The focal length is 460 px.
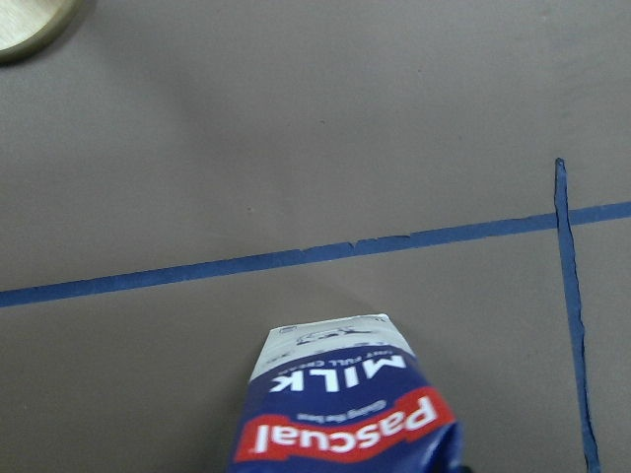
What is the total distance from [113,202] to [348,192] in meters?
0.15

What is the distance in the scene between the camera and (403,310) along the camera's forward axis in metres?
0.29

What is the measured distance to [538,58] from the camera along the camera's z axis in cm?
28.7

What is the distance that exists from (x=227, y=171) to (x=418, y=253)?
131mm

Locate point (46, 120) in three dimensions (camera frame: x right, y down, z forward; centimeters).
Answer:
(-16.8, -7.4, 28.6)

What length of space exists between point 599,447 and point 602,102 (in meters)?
0.22

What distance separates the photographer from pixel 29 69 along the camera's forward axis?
285 millimetres

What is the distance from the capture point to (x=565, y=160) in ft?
0.95

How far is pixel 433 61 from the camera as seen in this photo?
0.29m

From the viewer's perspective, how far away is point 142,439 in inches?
11.52

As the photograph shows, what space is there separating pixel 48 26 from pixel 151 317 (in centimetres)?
18.8

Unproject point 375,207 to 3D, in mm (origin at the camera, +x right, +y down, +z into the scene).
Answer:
(37, -20, 289)

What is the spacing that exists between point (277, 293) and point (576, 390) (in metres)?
0.20

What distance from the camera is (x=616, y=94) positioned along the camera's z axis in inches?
11.36

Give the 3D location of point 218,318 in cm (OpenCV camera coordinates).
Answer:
(-6.2, 5.0, 29.1)

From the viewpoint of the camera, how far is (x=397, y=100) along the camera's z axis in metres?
0.29

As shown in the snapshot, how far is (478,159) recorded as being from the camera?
0.948 feet

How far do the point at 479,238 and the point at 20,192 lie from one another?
0.954 feet
